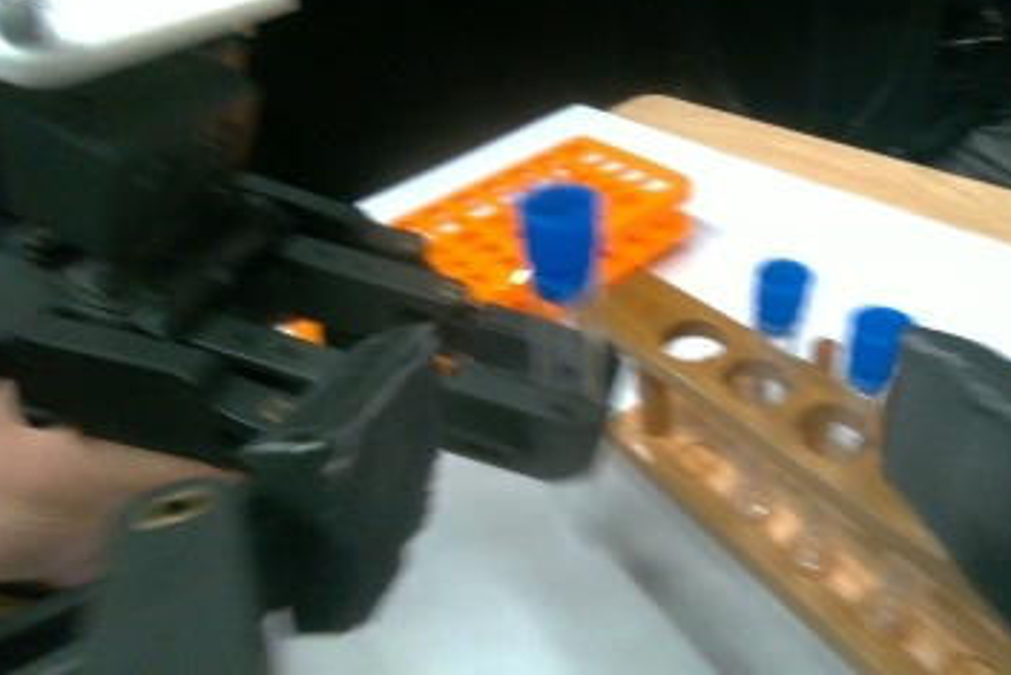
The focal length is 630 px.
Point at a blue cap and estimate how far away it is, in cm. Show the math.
Location: (561, 208)
Edges: (558, 185), (558, 300)
Size in pixels = 300 − 185 = 115 px
True size ≈ 2.2 cm
Depth = focal length × true size ÷ size in pixels = 630 × 2.2 ÷ 115 = 12.1 cm
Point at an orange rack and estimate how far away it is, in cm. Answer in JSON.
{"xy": [466, 222], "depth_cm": 39.0}
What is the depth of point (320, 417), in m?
0.07
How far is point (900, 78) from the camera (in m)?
1.46
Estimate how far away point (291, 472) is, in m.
0.06
